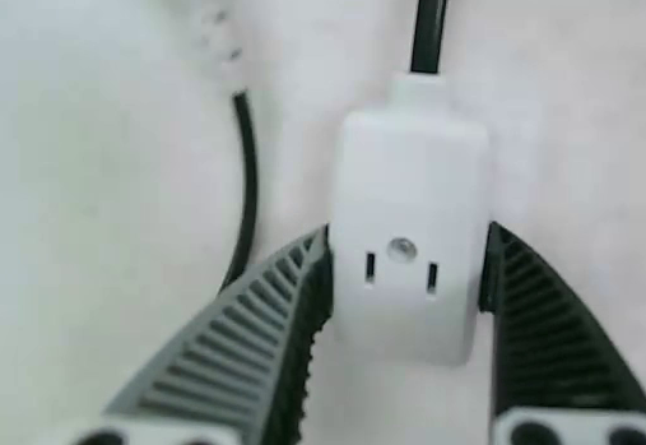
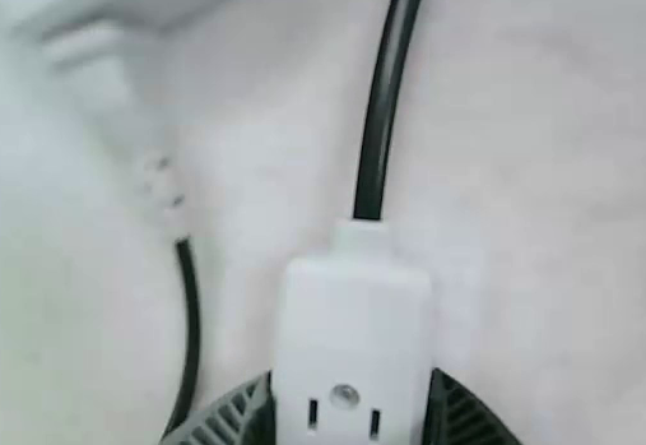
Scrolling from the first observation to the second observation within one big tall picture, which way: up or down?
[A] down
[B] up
B
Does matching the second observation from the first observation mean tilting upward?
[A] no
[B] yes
B
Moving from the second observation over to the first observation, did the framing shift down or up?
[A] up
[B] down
B
